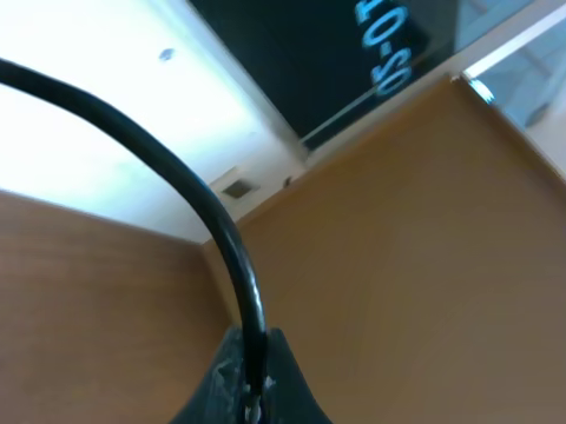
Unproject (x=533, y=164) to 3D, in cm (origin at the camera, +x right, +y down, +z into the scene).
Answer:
(53.3, -10.2, 84.0)

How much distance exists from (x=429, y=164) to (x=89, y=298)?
77.1 centimetres

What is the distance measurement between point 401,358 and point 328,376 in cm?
16.6

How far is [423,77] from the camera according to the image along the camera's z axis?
3.125ft

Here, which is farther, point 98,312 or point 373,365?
point 373,365

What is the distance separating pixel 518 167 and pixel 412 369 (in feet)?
1.599

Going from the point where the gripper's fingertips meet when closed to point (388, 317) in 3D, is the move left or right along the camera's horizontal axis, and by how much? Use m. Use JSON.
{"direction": "right", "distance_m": 0.237}

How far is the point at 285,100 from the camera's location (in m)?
0.743

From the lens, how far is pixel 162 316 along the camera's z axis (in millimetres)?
748

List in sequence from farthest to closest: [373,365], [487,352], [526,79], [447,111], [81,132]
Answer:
[526,79] > [447,111] > [373,365] > [487,352] > [81,132]

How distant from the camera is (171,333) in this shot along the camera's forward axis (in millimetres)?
742

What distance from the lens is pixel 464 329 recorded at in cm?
79.8

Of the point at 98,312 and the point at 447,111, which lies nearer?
the point at 98,312

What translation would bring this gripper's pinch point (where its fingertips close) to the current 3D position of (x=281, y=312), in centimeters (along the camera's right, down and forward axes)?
(0.0, 21.4, 85.0)

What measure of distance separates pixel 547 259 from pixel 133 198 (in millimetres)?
834

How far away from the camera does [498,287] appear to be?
2.613 ft

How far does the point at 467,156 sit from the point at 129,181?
0.735m

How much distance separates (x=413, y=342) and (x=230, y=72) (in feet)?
2.139

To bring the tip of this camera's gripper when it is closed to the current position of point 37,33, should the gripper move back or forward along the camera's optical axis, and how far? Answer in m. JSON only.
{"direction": "forward", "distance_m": 0.311}

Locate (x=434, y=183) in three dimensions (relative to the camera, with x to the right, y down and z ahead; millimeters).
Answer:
(347, -67, 899)

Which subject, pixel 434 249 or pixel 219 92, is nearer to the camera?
pixel 219 92

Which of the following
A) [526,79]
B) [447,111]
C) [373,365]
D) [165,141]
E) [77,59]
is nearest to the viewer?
[77,59]

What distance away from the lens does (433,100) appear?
0.955 m

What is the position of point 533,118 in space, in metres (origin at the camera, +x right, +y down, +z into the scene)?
(1.039, -0.390, 1.638)

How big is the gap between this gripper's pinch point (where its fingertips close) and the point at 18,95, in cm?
51.4

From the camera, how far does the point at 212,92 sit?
2.039 feet

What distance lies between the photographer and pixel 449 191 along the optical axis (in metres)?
0.883
